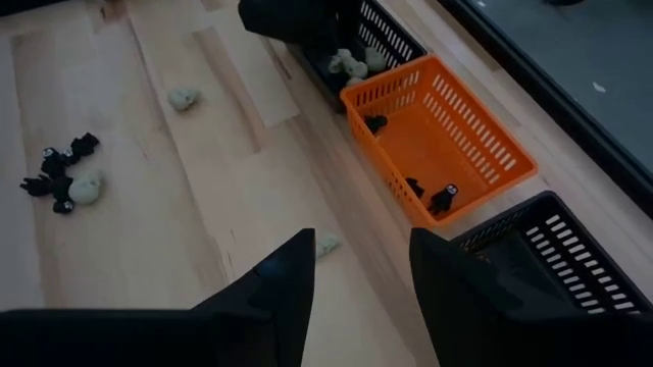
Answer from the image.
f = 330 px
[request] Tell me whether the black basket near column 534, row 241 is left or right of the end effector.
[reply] right
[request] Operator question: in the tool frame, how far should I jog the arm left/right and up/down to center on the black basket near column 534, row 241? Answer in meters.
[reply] right by 0.17 m / down by 0.10 m
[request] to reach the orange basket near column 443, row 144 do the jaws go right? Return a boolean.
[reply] true
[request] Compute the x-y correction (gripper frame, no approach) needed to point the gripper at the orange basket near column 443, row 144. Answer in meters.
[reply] right by 0.11 m / down by 0.03 m
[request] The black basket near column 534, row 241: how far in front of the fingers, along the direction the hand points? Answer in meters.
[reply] 0.17 m
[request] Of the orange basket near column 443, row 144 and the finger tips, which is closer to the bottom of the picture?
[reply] the finger tips
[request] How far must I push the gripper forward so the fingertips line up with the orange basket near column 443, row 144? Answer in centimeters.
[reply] 25 cm
